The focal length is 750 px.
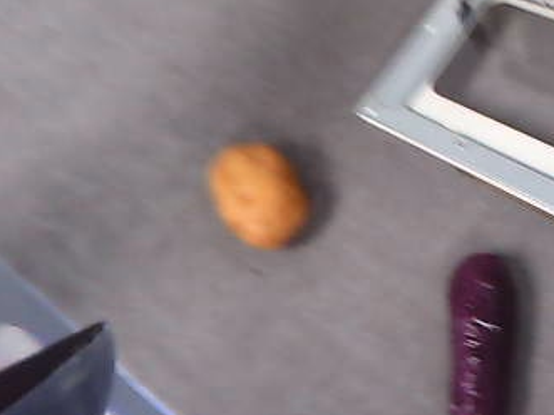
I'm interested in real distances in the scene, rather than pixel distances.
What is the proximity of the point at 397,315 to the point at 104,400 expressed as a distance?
1.415 ft

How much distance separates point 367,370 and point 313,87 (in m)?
0.236

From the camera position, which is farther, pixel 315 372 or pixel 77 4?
pixel 77 4

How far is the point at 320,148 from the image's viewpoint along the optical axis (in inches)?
23.40

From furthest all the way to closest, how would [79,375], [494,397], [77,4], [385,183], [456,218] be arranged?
[77,4], [385,183], [456,218], [494,397], [79,375]

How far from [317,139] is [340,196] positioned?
0.056 metres

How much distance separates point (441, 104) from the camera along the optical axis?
51.4cm

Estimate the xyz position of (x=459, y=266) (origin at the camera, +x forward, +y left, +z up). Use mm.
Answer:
(483, -119, -39)

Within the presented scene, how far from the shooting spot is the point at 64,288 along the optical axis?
652 millimetres

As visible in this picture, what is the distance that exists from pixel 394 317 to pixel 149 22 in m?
0.379

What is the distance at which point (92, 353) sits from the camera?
0.349 feet

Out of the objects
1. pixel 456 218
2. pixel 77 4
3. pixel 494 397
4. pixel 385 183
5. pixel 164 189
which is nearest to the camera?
pixel 494 397

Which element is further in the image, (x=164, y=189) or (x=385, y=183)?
(x=164, y=189)

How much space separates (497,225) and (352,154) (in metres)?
0.129

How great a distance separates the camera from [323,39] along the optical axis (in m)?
0.631

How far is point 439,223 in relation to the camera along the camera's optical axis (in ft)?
1.734

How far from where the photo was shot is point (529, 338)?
473 mm

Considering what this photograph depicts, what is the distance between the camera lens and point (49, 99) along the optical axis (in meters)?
0.742

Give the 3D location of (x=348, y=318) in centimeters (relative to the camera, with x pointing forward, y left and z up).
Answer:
(53.3, -5.1, -7.9)

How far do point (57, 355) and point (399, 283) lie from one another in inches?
17.35

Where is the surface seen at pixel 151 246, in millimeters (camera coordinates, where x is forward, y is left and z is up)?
(630, 100, -32)

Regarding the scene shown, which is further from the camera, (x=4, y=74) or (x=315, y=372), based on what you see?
(x=4, y=74)

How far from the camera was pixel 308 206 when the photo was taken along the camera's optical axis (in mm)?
564
